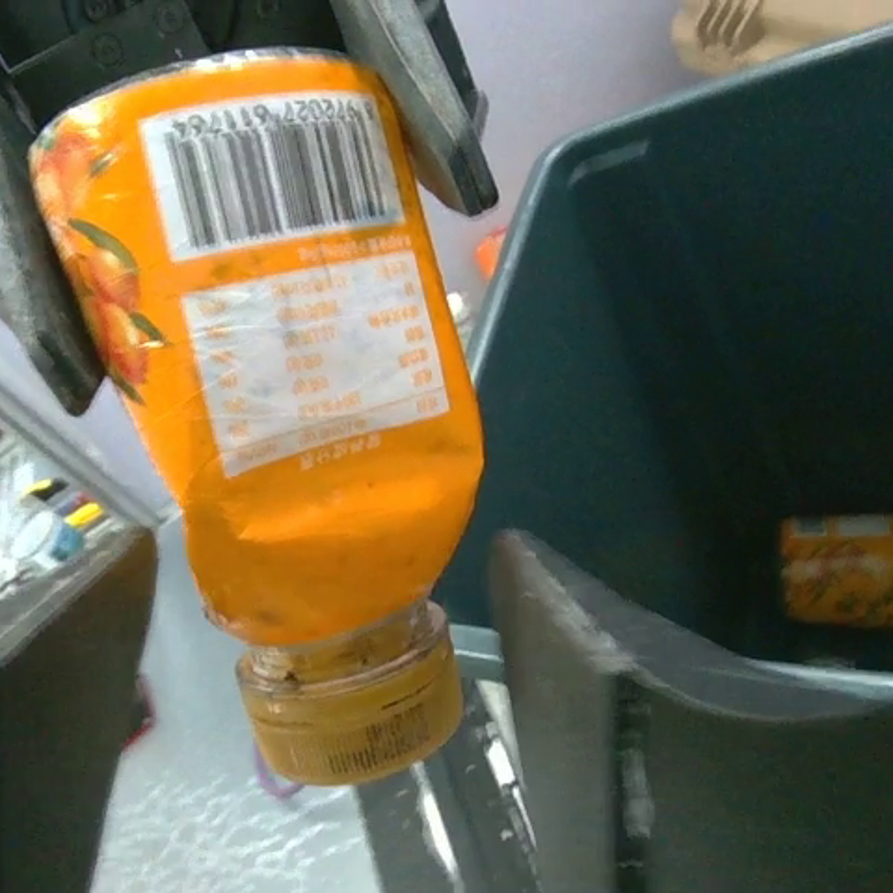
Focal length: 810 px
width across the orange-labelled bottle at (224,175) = 52 millimeters
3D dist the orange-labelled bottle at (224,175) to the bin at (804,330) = 384 millimeters
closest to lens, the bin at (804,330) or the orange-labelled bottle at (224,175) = the orange-labelled bottle
